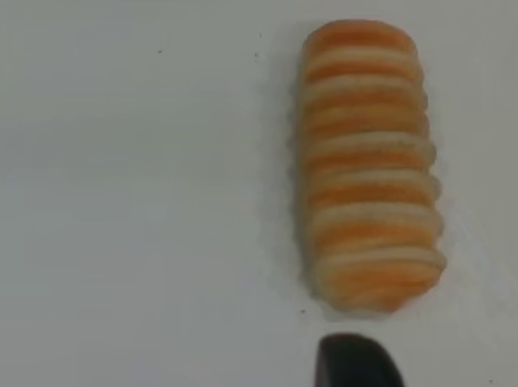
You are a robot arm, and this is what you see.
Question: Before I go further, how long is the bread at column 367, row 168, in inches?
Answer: 5.7 inches

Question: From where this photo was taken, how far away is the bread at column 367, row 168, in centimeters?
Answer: 47.5 centimeters

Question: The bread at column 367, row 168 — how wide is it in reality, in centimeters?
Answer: 6.5 centimeters

